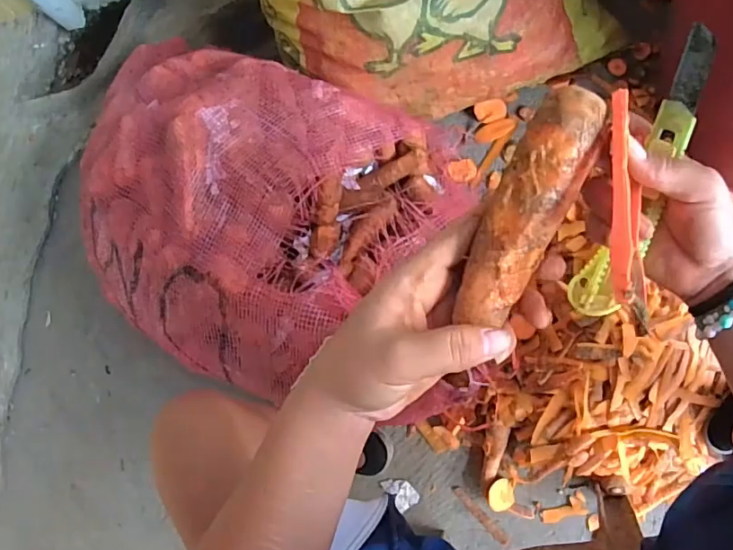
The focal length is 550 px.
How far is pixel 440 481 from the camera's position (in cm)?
76.9

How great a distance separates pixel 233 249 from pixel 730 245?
561mm

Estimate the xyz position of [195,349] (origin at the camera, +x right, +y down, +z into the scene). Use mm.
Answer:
(-235, 94, 726)

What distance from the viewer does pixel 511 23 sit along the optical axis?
2.169ft

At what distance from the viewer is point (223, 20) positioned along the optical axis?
107.2cm

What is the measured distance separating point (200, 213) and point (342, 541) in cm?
44.6

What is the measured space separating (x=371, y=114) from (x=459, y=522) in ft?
1.975

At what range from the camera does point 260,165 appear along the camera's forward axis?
0.693m

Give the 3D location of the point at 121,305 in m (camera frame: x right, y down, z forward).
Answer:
(-0.369, 0.033, 0.770)

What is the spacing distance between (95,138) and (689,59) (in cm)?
75.5

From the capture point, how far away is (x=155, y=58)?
83.9 cm

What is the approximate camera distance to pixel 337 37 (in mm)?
689

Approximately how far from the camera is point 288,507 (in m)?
0.281

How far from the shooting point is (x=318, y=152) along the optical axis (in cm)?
68.5

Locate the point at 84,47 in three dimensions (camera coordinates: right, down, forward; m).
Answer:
(-0.858, -0.702, 1.403)

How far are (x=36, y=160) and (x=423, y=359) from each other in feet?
4.348

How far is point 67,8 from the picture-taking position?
1235mm
